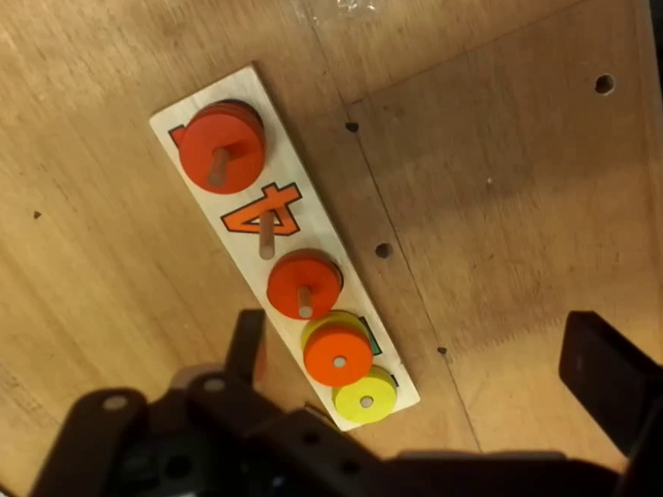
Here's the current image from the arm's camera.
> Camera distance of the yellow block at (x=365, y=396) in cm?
about 31.4 centimetres
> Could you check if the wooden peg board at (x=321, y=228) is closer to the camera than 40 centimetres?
yes
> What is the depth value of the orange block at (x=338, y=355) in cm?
about 28.8 centimetres
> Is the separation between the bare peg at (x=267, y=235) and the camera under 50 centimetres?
yes
